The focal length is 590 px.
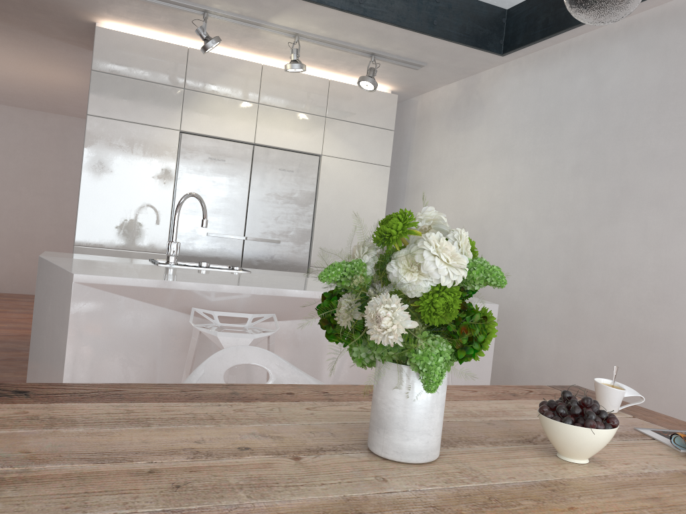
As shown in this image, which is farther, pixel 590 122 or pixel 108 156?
pixel 108 156

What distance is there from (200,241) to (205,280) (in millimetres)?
1879

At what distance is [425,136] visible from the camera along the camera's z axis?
5.10 meters

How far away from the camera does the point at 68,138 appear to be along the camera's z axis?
27.0 feet

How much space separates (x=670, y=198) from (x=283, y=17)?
2487 millimetres

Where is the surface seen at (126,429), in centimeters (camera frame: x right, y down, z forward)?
(-38, 30, 104)

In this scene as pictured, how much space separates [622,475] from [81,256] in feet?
9.00

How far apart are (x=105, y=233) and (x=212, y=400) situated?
3.29 m

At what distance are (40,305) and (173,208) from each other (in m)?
1.82

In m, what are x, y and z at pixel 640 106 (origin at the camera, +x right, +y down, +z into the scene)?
(1.56, -0.79, 3.11)

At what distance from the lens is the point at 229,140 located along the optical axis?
4.60 metres

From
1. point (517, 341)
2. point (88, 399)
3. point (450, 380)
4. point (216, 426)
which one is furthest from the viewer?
point (517, 341)

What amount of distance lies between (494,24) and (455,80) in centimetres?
77

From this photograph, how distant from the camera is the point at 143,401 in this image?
47.8 inches

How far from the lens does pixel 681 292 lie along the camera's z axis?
280 cm

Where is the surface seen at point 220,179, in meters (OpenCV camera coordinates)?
(-0.93, -0.59, 4.53)

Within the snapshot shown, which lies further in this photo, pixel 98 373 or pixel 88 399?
pixel 98 373

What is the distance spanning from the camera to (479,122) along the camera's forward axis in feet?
14.4

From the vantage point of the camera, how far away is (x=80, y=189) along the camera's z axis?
163 inches

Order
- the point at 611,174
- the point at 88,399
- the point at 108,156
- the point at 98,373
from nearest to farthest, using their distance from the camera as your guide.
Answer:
1. the point at 88,399
2. the point at 98,373
3. the point at 611,174
4. the point at 108,156

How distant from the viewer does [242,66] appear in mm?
4535

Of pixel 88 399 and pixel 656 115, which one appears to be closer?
pixel 88 399

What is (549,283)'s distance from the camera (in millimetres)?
3596
